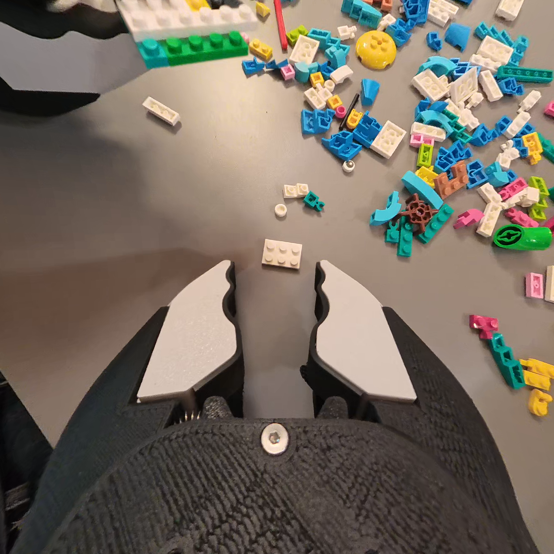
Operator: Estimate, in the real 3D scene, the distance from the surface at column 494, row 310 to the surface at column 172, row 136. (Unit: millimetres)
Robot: 247
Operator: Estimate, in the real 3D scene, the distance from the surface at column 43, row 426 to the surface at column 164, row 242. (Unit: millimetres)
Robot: 120
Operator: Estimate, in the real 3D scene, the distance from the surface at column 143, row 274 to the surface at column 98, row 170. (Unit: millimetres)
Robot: 77
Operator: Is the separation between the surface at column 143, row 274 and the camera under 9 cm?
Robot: no
